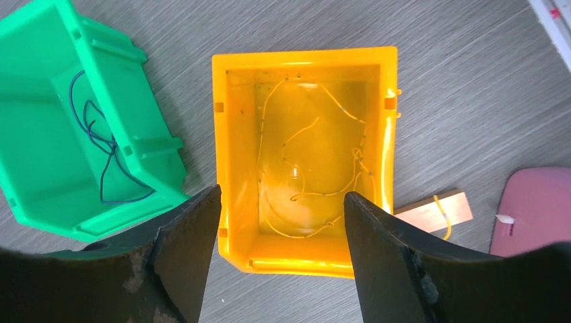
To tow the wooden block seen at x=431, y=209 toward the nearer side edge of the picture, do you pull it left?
no
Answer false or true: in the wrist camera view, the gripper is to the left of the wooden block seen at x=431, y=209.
true
